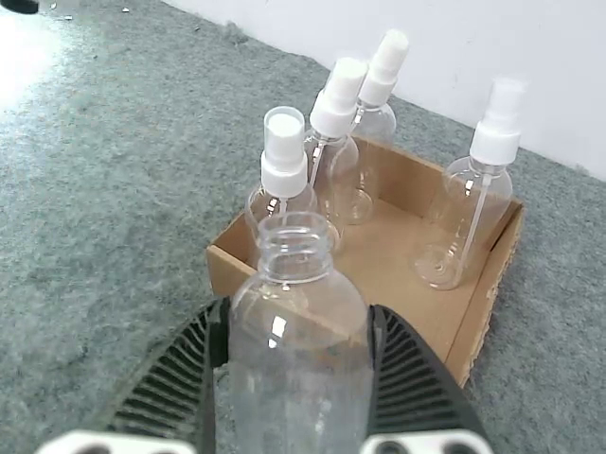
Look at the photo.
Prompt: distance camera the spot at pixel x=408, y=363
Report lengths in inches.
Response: Roughly 3.9 in

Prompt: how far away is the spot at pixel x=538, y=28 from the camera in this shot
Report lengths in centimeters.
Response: Roughly 39.3 cm

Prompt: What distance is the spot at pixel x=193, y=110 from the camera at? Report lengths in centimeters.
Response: Roughly 39.5 cm

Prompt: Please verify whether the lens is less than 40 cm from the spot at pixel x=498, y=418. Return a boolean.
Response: True

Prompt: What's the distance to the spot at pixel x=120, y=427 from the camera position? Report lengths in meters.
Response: Roughly 0.079 m

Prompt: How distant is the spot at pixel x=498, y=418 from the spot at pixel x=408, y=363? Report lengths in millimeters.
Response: Roughly 200 mm

